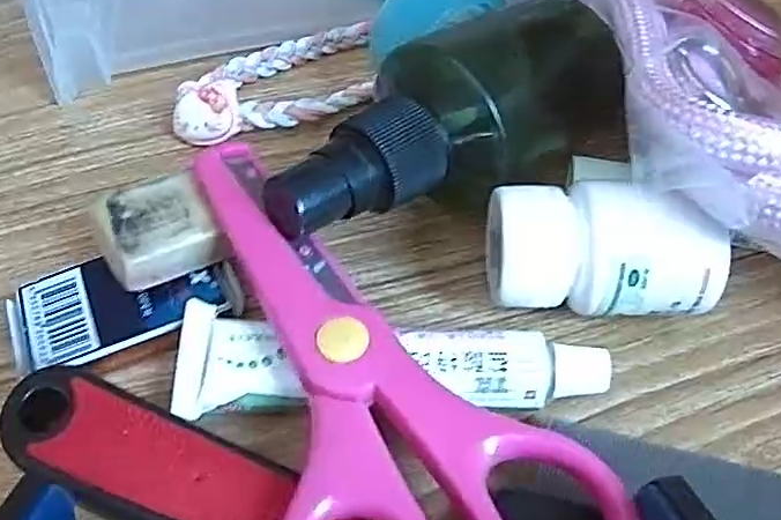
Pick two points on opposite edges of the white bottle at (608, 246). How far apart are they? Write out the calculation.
Actual span ≈ 2.7 cm
Edges: (608, 182), (608, 313)
Apparent span = 313 - 182 = 131 px
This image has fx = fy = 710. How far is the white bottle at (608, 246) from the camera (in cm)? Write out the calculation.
Depth = focal length × actual span / apparent span = 710 × 2.7 / 131 = 14.6 cm
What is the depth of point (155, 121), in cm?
19.9
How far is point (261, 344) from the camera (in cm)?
13.7
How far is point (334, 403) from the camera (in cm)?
11.7
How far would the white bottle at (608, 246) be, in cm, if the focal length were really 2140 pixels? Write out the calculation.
Depth = focal length × actual span / apparent span = 2140 × 2.7 / 131 = 44.1 cm
